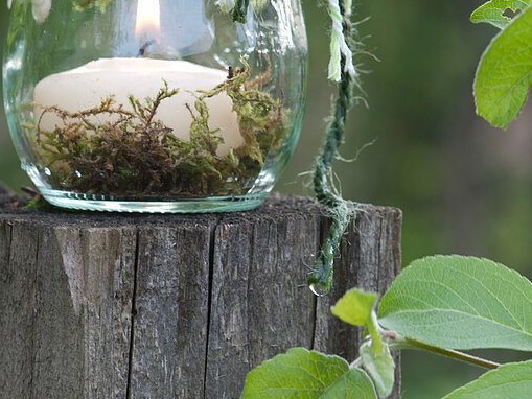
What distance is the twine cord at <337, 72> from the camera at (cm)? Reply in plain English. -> It's about 41.0 cm away.
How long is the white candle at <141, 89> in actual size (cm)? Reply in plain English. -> 5.2 cm, roughly.
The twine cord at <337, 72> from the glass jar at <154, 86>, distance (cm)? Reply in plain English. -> My estimate is 4.8 cm.
